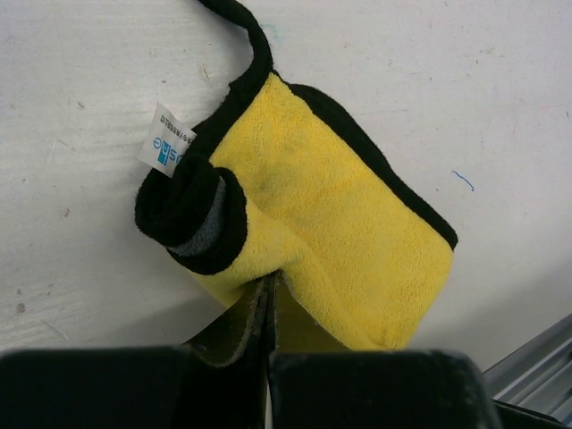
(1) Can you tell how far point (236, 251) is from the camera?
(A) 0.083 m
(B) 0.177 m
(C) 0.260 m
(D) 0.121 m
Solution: D
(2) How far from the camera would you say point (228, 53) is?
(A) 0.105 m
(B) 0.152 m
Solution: B
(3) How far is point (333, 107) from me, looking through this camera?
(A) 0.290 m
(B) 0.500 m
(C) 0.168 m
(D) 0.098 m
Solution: C
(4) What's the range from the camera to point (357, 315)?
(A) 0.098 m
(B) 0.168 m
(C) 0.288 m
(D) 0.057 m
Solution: B
